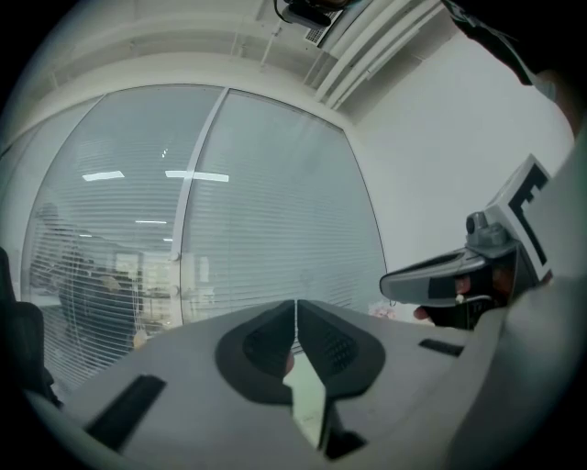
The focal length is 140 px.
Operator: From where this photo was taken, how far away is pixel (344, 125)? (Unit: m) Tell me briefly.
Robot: Close to 1.167 meters.
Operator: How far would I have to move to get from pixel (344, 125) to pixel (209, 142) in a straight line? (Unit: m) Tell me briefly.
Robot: roughly 1.318 meters
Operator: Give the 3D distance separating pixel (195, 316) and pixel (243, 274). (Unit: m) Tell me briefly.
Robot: Around 0.205 meters, point to point.
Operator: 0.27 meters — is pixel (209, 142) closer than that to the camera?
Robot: no
